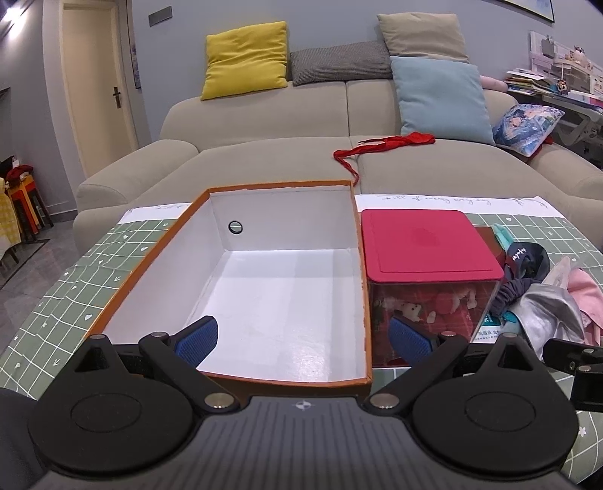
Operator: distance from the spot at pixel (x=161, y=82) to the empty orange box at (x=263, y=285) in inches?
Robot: Estimated: 61.5 in.
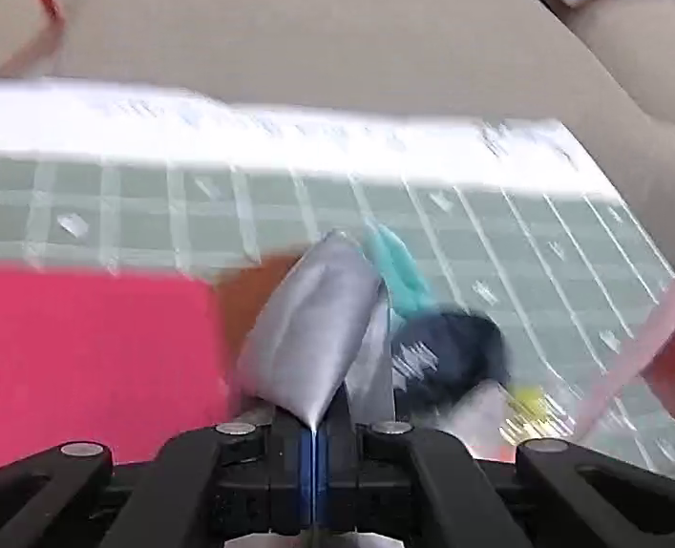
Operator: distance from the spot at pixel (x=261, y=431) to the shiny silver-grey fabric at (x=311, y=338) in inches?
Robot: Estimated: 1.2 in.
